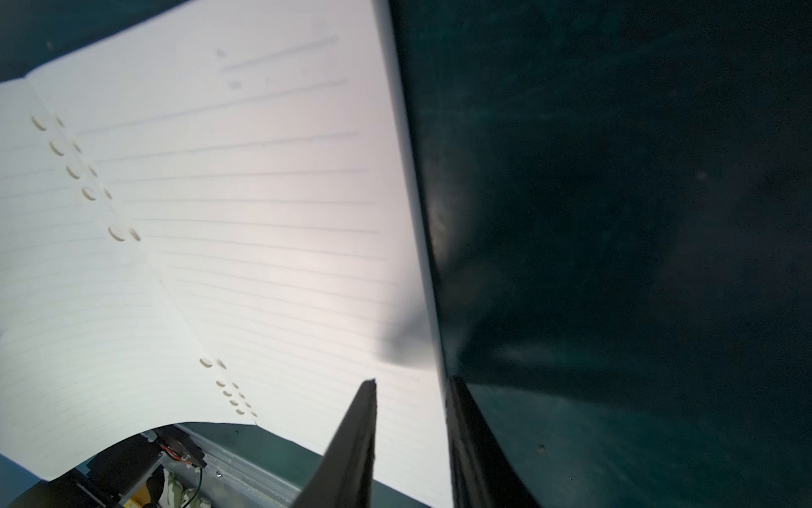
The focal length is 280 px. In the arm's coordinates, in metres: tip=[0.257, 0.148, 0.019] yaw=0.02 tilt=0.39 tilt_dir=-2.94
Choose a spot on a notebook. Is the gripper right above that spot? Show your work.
Notebook: pixel (215, 282)
Spot straight below the gripper: (416, 379)
Offset right in the image ≈ -0.093 m
Offset up in the image ≈ 0.016 m
Image right, in the arm's axes = (cos(yaw), sin(yaw)) = (cos(0.02), sin(0.02)) = (1.000, 0.020)
Image up, in the arm's axes = (-sin(yaw), cos(yaw)) = (-0.020, 1.000)
Move = offset right × image right + offset up × image up = -0.093 × (1.000, 0.020) + 0.016 × (-0.020, 1.000) = (-0.093, 0.014) m
Target = tip + move = (0.257, 0.148) + (-0.093, 0.014) = (0.164, 0.162) m
Distance to move = √((-0.093)² + 0.014²) = 0.094 m
Lined up (within 0.02 m)? 0.094 ≥ 0.02, so no
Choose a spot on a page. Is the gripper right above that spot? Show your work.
Page: pixel (226, 111)
Spot straight below the gripper: (416, 379)
Offset right in the image ≈ -0.054 m
Offset up in the image ≈ 0.081 m
Image right, in the arm's axes = (cos(yaw), sin(yaw)) = (cos(0.02), sin(0.02)) = (1.000, 0.020)
Image up, in the arm's axes = (-sin(yaw), cos(yaw)) = (-0.020, 1.000)
Move = offset right × image right + offset up × image up = -0.054 × (1.000, 0.020) + 0.081 × (-0.020, 1.000) = (-0.056, 0.080) m
Target = tip + move = (0.257, 0.148) + (-0.056, 0.080) = (0.201, 0.228) m
Distance to move = √((-0.056)² + 0.080²) = 0.098 m
Lined up (within 0.02 m)? 0.098 ≥ 0.02, so no
